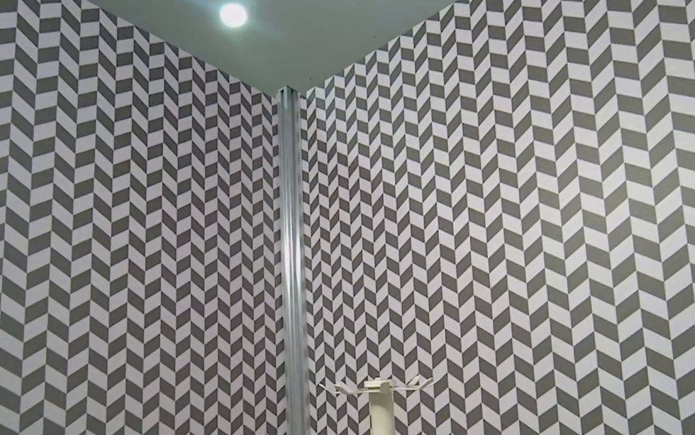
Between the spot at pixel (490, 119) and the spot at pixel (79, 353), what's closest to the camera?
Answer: The spot at pixel (79, 353).
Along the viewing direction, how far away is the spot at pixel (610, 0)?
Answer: 61.6 centimetres.
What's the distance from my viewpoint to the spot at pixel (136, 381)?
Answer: 62.8 centimetres.
